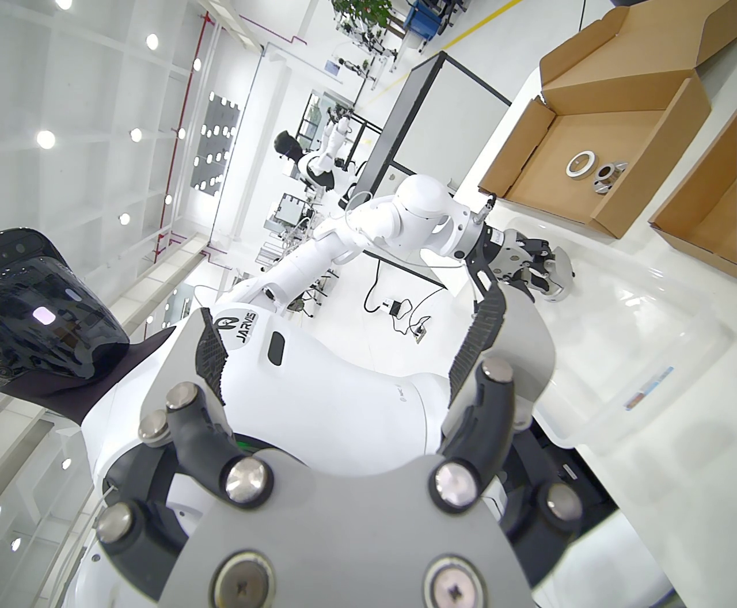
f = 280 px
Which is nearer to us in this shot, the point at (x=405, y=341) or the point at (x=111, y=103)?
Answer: point at (x=405, y=341)
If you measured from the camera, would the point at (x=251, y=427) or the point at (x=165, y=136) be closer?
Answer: point at (x=251, y=427)
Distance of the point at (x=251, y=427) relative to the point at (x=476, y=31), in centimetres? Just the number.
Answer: 426
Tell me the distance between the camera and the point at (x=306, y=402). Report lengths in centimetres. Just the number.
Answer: 38
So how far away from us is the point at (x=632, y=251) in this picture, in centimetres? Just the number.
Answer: 35
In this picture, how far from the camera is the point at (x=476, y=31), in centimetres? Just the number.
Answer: 282
